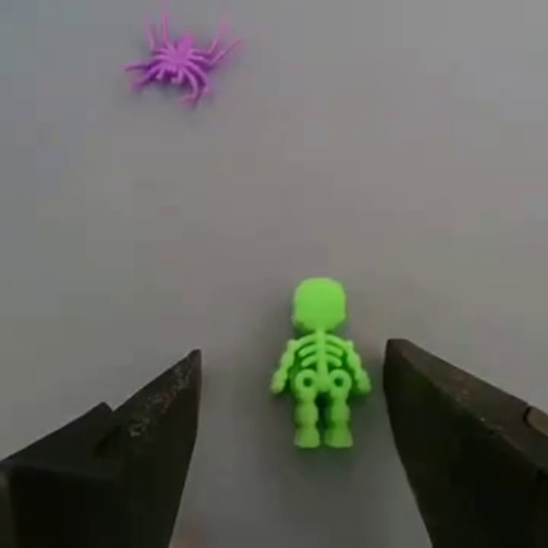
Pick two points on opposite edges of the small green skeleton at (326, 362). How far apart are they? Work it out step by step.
Physical span ≈ 3.0 cm
Edges: (305, 446), (344, 295)
Span in the image = √((344 − 305)² + (446 − 295)²) = 156 px
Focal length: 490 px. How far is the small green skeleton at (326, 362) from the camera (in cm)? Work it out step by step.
Distance = focal length × physical span / span in the image = 490 × 3.0 / 156 = 9.4 cm
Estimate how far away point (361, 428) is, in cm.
10.3
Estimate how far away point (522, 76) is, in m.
0.133
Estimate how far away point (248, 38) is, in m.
0.137
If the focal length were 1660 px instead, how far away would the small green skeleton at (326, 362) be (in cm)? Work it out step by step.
Distance = focal length × physical span / span in the image = 1660 × 3.0 / 156 = 31.9 cm
